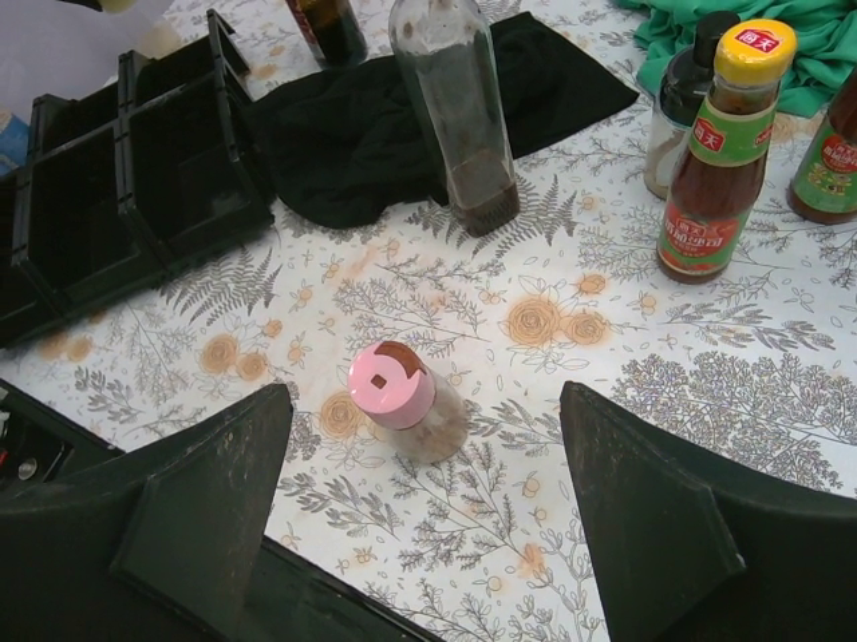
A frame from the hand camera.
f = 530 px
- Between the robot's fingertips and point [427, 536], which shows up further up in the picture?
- The robot's fingertips.
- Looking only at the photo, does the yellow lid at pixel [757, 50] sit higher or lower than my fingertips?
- Higher.
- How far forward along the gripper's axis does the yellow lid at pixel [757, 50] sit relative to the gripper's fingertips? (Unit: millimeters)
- 175 mm.
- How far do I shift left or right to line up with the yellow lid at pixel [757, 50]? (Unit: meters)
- 0.154 m to the right.
